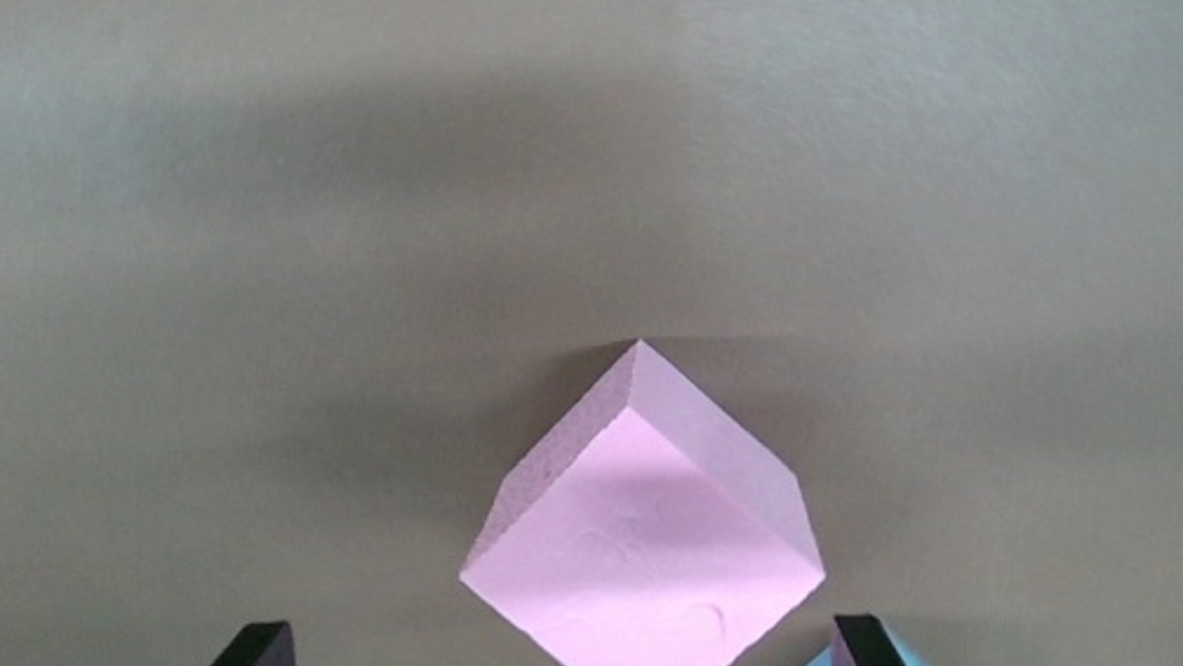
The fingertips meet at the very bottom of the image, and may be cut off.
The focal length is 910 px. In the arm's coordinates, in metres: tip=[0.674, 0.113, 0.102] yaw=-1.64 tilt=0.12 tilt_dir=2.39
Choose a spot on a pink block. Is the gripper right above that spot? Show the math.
Pink block: at (647, 544)
Spot straight below the gripper: (591, 519)
Gap right in the image: about 0.013 m
Gap up in the image: about -0.006 m
Image right, in the arm's axes = (cos(yaw), sin(yaw)) = (cos(-1.64), sin(-1.64)) = (-0.069, -0.998)
Image up, in the arm's axes = (-sin(yaw), cos(yaw)) = (0.998, -0.069)
Move = gap right * image right + gap up * image up = 0.013 * (-0.069, -0.998) + (-0.006) * (0.998, -0.069) = (-0.007, -0.013) m
Goal = tip + move = (0.674, 0.113) + (-0.007, -0.013) = (0.667, 0.100) m
Length of the move = sqrt((-0.007)^2 + (-0.013)^2) = 0.015 m
Lined up (within 0.02 m)? 0.015 < 0.02, so yes
